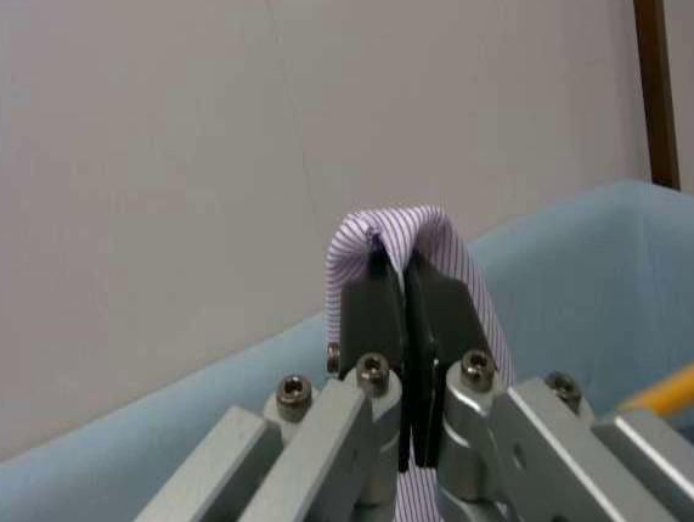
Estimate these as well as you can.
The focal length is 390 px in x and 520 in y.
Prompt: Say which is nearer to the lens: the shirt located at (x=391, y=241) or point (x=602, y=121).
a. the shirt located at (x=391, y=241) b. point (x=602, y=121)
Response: a. the shirt located at (x=391, y=241)

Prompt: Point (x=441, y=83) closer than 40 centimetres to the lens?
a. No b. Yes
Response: a. No

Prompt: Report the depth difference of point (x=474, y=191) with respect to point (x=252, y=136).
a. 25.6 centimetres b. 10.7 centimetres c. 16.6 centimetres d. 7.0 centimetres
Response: b. 10.7 centimetres

